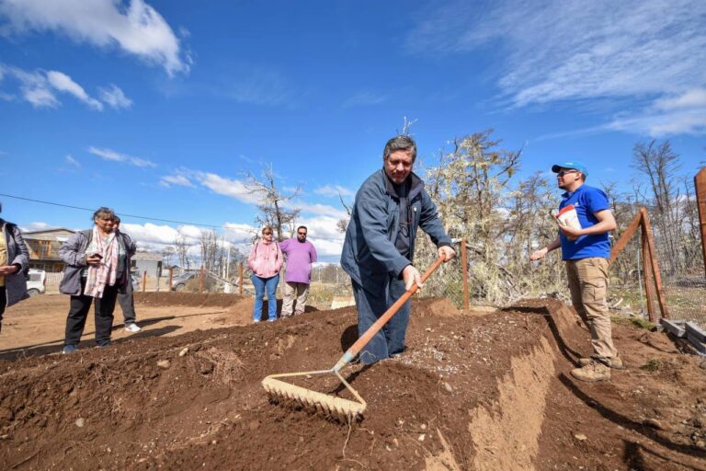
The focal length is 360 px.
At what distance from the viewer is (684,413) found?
104 inches

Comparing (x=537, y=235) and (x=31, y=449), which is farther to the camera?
(x=537, y=235)

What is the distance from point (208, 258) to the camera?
147ft

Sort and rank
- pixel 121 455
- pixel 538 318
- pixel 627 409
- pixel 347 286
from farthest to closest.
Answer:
pixel 347 286
pixel 538 318
pixel 627 409
pixel 121 455

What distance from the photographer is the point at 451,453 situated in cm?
170

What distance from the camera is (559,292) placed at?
8.43 meters

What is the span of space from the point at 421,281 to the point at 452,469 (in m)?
0.99

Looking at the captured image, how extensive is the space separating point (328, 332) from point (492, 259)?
19.2 feet

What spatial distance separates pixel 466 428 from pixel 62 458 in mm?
2462

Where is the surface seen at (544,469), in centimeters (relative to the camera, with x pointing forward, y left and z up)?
(205, -110, -134)

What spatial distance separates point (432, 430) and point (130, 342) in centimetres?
346

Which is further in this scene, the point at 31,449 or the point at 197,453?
the point at 31,449

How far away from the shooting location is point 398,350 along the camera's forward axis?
2.97m

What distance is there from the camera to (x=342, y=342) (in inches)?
178

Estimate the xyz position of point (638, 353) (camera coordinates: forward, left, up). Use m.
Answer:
(4.24, -3.39, -1.40)

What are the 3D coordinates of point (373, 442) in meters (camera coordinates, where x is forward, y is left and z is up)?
(1.66, -0.10, -0.96)

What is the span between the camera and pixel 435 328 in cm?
479

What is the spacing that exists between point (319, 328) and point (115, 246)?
8.67ft

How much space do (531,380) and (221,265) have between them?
138 feet

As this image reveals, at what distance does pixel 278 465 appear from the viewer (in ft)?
5.35

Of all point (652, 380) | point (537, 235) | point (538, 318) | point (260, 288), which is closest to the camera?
point (652, 380)

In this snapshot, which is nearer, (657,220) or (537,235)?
(657,220)

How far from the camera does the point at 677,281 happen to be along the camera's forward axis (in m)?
5.80
